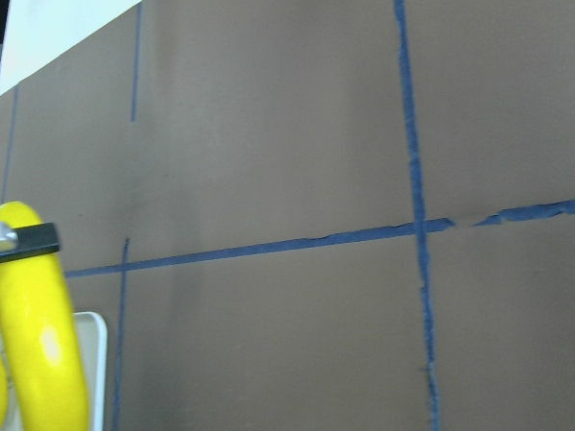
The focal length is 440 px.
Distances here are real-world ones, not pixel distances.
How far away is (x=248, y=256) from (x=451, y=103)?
24.4 cm

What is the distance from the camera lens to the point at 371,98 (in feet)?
1.33

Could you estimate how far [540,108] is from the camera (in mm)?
320

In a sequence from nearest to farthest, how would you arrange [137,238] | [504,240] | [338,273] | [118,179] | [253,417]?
[504,240], [338,273], [253,417], [137,238], [118,179]

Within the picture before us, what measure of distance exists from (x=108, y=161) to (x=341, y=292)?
430mm

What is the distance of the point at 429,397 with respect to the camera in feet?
1.10

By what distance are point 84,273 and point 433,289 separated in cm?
50.3

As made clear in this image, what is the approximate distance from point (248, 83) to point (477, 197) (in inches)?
11.38

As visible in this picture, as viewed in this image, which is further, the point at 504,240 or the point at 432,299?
the point at 432,299

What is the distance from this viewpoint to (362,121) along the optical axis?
0.41 metres

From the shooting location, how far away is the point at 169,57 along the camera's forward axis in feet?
1.99

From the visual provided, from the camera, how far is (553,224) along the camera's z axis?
0.999 feet

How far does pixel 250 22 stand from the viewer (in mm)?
520

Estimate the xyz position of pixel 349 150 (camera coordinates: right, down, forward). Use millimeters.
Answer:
(58, -61, 411)

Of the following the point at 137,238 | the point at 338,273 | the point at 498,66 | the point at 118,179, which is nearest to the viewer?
the point at 498,66

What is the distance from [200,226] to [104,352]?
221mm

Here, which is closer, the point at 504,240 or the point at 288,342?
the point at 504,240

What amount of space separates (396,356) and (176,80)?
441mm

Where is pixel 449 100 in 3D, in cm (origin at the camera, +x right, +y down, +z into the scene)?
(13.3, -9.5, 36.2)

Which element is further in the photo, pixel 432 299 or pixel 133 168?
pixel 133 168

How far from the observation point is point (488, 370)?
0.32 m

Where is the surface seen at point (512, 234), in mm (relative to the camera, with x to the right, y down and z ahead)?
(163, 14, 319)

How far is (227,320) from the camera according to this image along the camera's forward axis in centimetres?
46.8
